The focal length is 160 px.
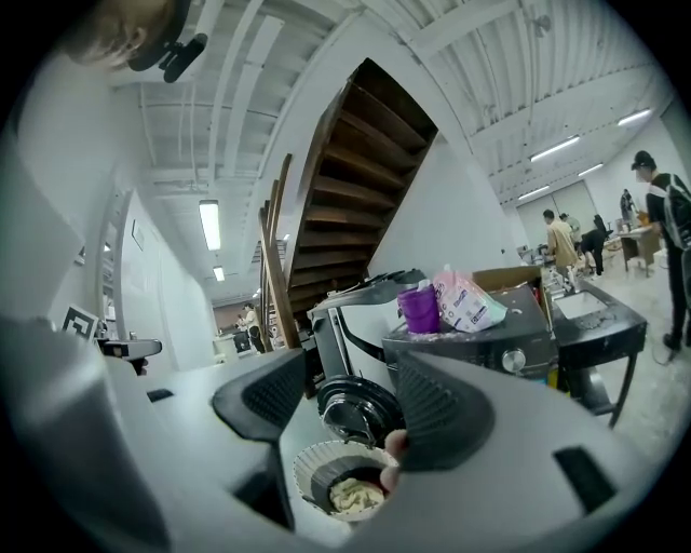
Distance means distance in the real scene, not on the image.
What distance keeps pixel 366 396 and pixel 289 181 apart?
1848 millimetres

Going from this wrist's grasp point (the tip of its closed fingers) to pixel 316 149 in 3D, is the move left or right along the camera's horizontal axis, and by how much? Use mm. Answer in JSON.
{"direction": "left", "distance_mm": 241}

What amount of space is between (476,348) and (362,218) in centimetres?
166.6

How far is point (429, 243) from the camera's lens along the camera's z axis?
1.76 meters

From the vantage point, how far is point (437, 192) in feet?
5.21

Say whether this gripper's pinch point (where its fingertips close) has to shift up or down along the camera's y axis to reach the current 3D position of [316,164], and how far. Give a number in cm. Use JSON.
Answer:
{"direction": "up", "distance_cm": 83.4}

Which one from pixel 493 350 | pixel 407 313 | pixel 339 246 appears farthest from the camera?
pixel 339 246

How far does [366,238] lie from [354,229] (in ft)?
0.76

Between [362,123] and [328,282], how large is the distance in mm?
1887

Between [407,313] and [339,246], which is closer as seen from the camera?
[407,313]

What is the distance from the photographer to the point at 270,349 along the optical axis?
3101 mm

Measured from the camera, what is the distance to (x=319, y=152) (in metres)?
0.98

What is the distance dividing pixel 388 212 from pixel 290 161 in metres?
1.30

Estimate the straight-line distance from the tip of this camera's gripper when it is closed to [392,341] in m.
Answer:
0.58

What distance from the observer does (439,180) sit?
1.54m

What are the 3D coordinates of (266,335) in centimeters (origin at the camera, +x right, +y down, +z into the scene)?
(-178.8, 131.8, 305.8)

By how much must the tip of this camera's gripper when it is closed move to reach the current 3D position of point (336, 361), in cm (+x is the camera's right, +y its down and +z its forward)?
(-9.7, 56.1, 93.3)

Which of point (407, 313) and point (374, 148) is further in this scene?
point (374, 148)

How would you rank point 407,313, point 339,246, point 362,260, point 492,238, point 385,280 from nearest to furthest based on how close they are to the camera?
point 407,313
point 385,280
point 492,238
point 339,246
point 362,260

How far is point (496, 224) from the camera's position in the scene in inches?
52.68

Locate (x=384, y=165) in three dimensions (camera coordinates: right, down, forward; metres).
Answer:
(0.357, -1.140, 1.531)

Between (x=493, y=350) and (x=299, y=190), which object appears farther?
(x=299, y=190)

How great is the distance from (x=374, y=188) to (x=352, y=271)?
1196mm

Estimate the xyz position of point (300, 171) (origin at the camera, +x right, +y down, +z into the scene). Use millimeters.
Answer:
(-501, -1005, 1416)

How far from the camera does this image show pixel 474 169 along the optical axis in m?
1.54

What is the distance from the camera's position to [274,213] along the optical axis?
1518 millimetres

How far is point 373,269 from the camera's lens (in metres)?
2.39
